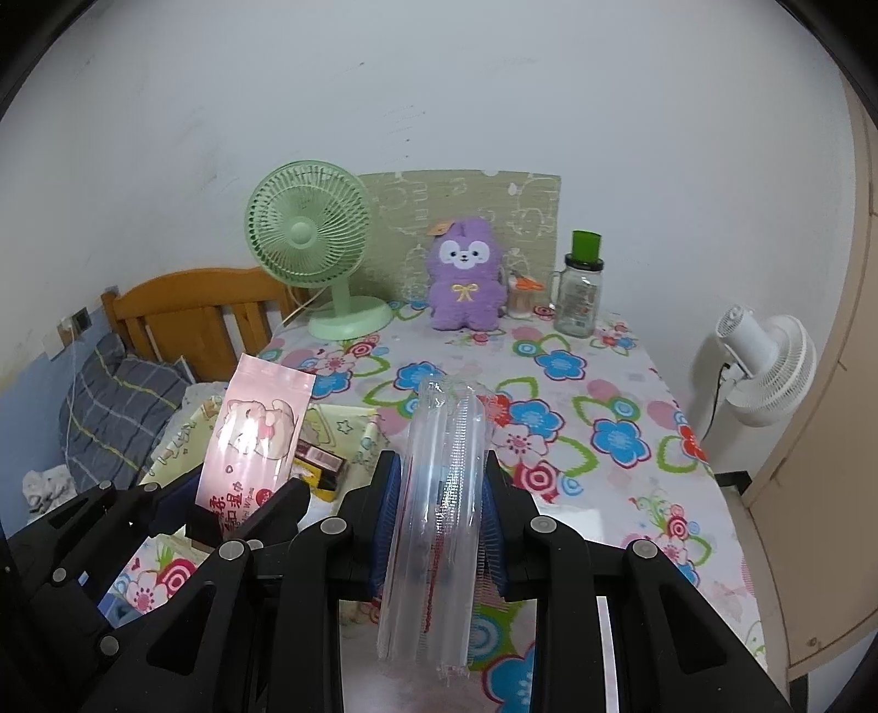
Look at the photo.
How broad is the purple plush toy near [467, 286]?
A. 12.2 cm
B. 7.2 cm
A. 12.2 cm
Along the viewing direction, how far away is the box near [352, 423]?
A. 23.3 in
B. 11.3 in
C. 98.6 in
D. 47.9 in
B. 11.3 in
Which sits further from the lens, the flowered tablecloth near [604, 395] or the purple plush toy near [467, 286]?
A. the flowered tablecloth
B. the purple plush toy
B. the purple plush toy
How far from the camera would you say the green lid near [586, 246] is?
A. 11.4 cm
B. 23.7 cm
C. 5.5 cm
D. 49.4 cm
D. 49.4 cm
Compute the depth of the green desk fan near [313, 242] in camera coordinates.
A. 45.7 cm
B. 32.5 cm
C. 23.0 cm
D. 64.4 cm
A. 45.7 cm
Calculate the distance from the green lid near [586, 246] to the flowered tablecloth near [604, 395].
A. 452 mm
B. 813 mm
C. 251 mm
C. 251 mm
